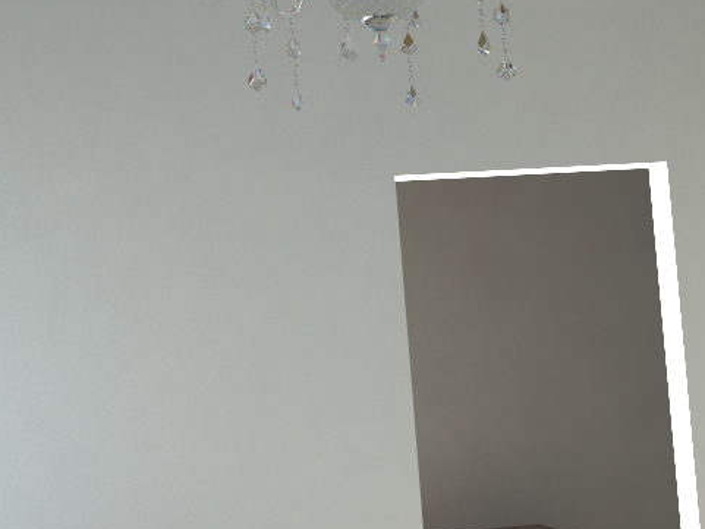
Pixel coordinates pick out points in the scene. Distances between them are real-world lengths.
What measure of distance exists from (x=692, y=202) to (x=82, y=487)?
2.13 m

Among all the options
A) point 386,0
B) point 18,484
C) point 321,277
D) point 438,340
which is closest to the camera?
point 386,0

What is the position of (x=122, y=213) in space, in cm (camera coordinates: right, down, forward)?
(-68, -15, 383)

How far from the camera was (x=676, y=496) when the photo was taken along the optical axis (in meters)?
5.96

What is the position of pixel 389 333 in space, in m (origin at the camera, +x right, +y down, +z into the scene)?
(0.11, 0.21, 4.00)

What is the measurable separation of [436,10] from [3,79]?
1356mm

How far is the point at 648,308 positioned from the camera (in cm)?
600

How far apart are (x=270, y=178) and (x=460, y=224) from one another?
2.00m

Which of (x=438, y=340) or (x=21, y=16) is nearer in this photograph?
(x=21, y=16)

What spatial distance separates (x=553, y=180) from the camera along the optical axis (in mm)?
5938

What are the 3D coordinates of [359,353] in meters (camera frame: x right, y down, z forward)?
(0.02, 0.27, 3.97)

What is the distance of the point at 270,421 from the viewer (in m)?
3.89

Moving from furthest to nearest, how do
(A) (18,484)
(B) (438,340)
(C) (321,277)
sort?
(B) (438,340) → (C) (321,277) → (A) (18,484)

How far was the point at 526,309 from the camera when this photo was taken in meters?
5.85

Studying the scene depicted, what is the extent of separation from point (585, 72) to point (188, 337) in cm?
153

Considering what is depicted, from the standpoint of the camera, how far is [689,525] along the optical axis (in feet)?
14.0

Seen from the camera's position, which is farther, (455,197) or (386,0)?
(455,197)

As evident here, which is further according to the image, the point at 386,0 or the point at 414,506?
the point at 414,506

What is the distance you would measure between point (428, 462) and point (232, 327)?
2042 mm

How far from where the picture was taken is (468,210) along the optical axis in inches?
229

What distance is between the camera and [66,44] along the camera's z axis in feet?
12.6

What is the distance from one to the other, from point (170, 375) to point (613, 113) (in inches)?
64.7

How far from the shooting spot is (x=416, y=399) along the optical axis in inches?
224
